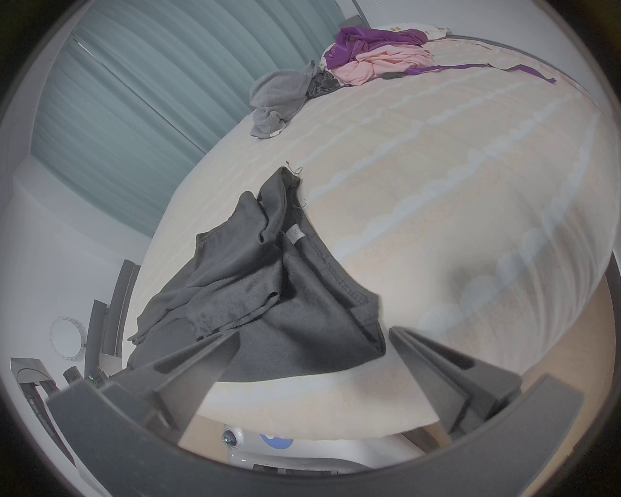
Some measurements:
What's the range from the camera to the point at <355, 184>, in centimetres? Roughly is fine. 15 centimetres
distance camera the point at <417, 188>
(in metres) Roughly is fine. 0.12 metres
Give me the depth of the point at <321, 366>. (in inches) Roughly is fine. 4 inches
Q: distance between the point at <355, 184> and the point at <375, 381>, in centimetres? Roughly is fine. 16 centimetres
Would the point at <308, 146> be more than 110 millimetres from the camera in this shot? yes
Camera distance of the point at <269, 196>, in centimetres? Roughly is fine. 18 centimetres
